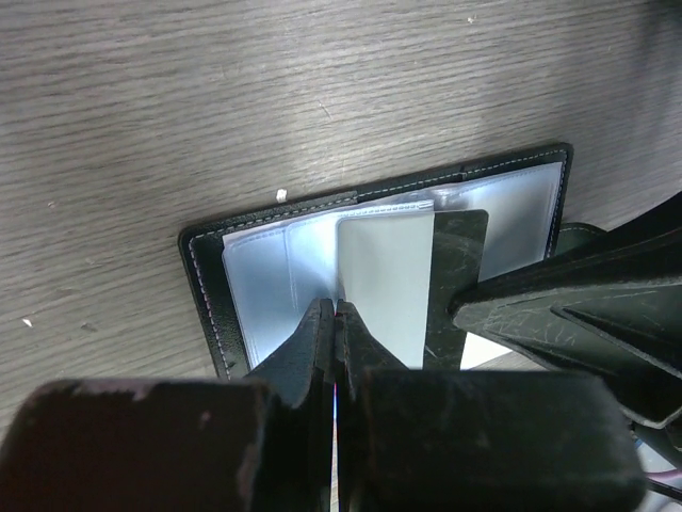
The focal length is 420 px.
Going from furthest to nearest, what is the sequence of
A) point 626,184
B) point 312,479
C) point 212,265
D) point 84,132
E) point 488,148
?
point 626,184 → point 488,148 → point 212,265 → point 84,132 → point 312,479

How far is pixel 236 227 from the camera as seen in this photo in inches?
5.04

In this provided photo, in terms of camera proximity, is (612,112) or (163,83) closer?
(163,83)

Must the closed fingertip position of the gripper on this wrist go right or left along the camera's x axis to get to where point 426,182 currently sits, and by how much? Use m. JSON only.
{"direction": "right", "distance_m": 0.034}

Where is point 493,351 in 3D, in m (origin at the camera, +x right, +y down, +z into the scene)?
(0.077, 0.047, 0.210)

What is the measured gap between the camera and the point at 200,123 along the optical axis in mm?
112

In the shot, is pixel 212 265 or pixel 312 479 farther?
pixel 212 265

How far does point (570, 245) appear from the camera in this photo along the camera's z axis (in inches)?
7.61

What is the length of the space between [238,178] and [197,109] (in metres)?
0.02

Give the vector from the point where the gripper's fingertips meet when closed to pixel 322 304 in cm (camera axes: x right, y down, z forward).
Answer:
(-0.3, -0.4, -1.6)

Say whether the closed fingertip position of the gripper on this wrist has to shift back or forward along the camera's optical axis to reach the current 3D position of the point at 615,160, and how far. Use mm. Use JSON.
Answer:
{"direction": "forward", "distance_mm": 42}

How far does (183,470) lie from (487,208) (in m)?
0.15

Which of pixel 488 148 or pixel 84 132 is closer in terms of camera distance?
pixel 84 132

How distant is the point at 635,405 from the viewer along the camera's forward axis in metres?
0.15

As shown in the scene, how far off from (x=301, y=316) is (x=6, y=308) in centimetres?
8.6

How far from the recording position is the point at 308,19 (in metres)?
0.11

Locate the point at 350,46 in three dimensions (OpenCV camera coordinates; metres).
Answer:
(0.002, -0.061, 0.120)

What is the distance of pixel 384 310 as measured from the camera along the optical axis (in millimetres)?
162

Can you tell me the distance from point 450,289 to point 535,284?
0.03 metres

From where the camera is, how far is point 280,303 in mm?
145

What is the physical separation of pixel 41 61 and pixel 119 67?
1.6 cm

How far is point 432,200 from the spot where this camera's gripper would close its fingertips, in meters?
0.05

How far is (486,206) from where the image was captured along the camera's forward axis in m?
0.16

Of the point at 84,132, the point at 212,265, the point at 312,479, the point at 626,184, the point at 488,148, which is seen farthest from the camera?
the point at 626,184

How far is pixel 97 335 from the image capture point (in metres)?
0.13

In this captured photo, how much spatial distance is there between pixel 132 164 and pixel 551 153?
0.15 m

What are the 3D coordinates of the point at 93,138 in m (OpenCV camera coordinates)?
(-0.062, -0.030, 0.103)
